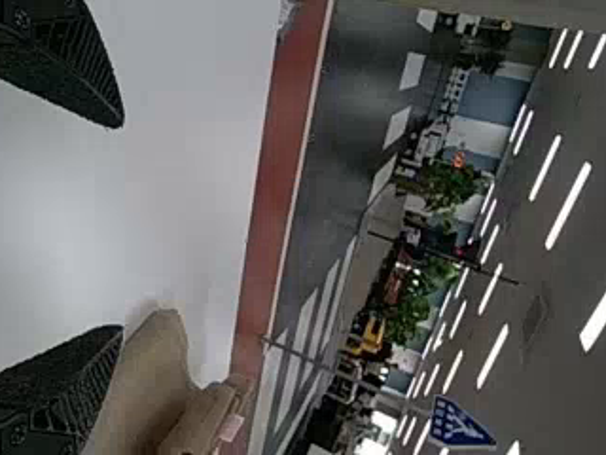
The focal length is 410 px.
What depth would a depth sensor at the camera report for point 271,188? Use metres.
2.8 m from the camera.

Which is further off, point 453,152 or point 574,258?
The farther one is point 453,152.

Compute the norm of the vector from point 453,152 to point 396,78. Use metres.
Roughly 5.8 m in a straight line.

How far does the camera sit from point 283,133? Use metres.
Roughly 2.7 m from the viewpoint.

From the camera, how far is point 464,361? Use metres.
It's roughly 8.1 m from the lens.

I want the one farther from the camera, point 144,139 or point 396,78.
Point 396,78 is the more distant one.

